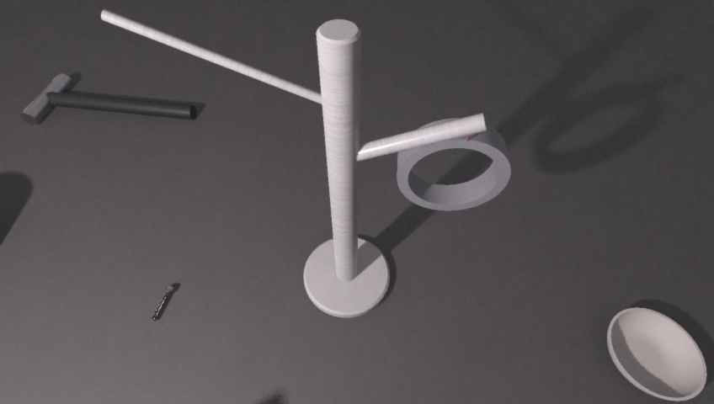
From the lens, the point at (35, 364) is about 44.3 centimeters away.
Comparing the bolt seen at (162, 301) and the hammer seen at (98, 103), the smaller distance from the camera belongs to the bolt.
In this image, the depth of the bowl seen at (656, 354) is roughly 45.0 centimeters.
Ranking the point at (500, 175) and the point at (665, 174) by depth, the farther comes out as the point at (665, 174).
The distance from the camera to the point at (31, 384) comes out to 43.1 centimeters.
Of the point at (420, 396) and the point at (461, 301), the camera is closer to the point at (420, 396).
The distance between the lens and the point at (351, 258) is 44.4 centimeters.
